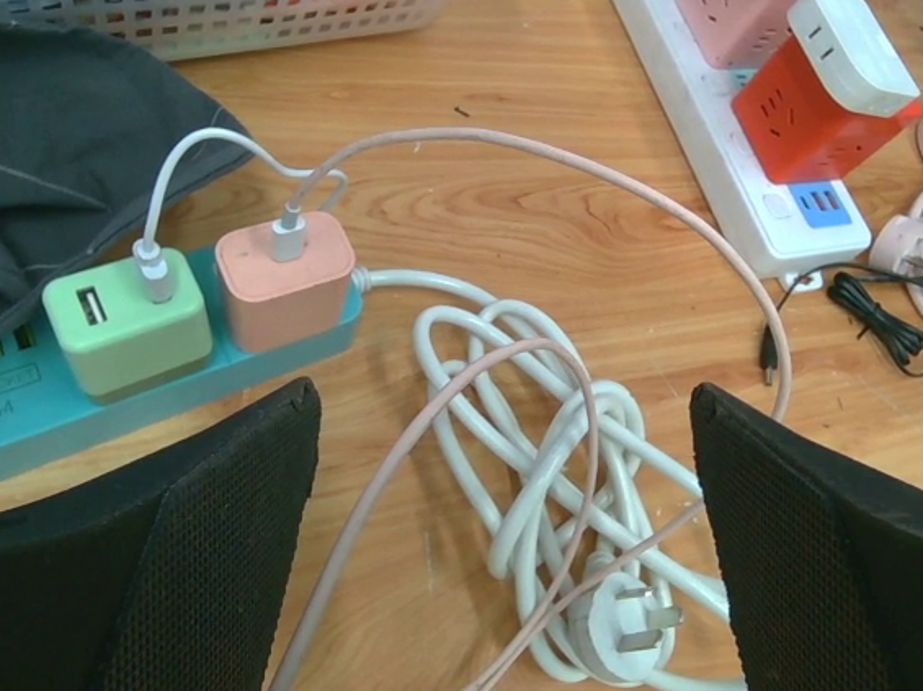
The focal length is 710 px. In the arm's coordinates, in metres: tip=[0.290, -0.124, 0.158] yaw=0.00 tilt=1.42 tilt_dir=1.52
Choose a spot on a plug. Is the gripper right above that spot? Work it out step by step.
Plug: at (133, 338)
Going straight down, the gripper lands at: (388, 540)
Offset right in the image ≈ -0.091 m
Offset up in the image ≈ 0.033 m
Image right, in the arm's axes = (cos(yaw), sin(yaw)) = (cos(0.00), sin(0.00)) = (1.000, 0.000)
Image up, in the arm's axes = (-sin(yaw), cos(yaw)) = (0.000, 1.000)
Move = offset right * image right + offset up * image up = -0.091 * (1.000, 0.000) + 0.033 * (0.000, 1.000) = (-0.091, 0.033) m
Goal = tip + move = (0.290, -0.124) + (-0.091, 0.033) = (0.199, -0.091) m
Distance to move = sqrt((-0.091)^2 + 0.033^2) = 0.097 m
Lined up (within 0.02 m)? 0.097 >= 0.02, so no
